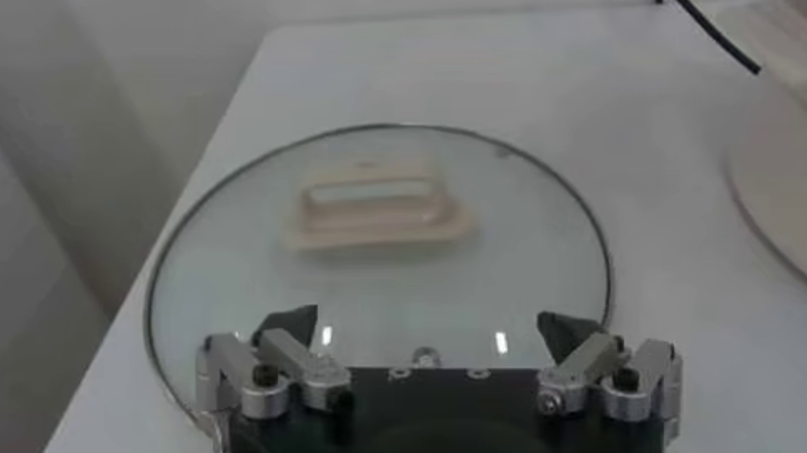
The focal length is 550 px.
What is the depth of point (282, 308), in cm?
31.1
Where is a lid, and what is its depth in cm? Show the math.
Pixel: (470, 248)
Edges: (151, 283), (598, 228)
Size in pixels = √((598 − 151)² + (283 − 228)²) = 450 px
Physical size ≈ 28.0 cm
Depth = focal length × physical size / size in pixels = 550 × 28.0 / 450 = 34.2 cm
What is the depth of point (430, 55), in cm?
55.0
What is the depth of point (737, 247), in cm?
33.4
